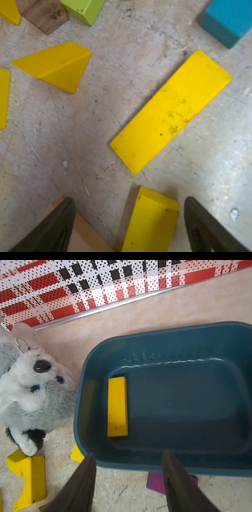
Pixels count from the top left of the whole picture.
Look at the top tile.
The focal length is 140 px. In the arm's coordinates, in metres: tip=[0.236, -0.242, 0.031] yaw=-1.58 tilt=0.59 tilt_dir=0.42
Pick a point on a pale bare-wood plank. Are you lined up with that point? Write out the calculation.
Pale bare-wood plank: at (81, 231)
Spot straight below the gripper: (135, 191)
Error right in the image ~ -0.044 m
Error up in the image ~ -0.030 m
Image right, in the arm's axes = (cos(yaw), sin(yaw)) = (cos(-1.58), sin(-1.58)) = (-0.009, -1.000)
Image up, in the arm's axes = (-sin(yaw), cos(yaw)) = (1.000, -0.009)
Move = error right * image right + error up * image up = -0.044 * (-0.009, -1.000) + (-0.030) * (1.000, -0.009) = (-0.030, 0.044) m
Goal = tip + move = (0.236, -0.242) + (-0.030, 0.044) = (0.206, -0.198) m
Distance to move = sqrt((-0.030)**2 + 0.044**2) = 0.053 m
Lined up (within 0.02 m)? 0.053 >= 0.02, so no
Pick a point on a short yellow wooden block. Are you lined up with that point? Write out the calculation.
Short yellow wooden block: at (153, 218)
Spot straight below the gripper: (135, 191)
Error right in the image ~ 0.016 m
Error up in the image ~ -0.011 m
Image right, in the arm's axes = (cos(yaw), sin(yaw)) = (cos(-1.58), sin(-1.58)) = (-0.009, -1.000)
Image up, in the arm's axes = (-sin(yaw), cos(yaw)) = (1.000, -0.009)
Move = error right * image right + error up * image up = 0.016 * (-0.009, -1.000) + (-0.011) * (1.000, -0.009) = (-0.011, -0.016) m
Goal = tip + move = (0.236, -0.242) + (-0.011, -0.016) = (0.225, -0.258) m
Distance to move = sqrt((-0.011)**2 + (-0.016)**2) = 0.019 m
Lined up (within 0.02 m)? 0.019 < 0.02, so yes
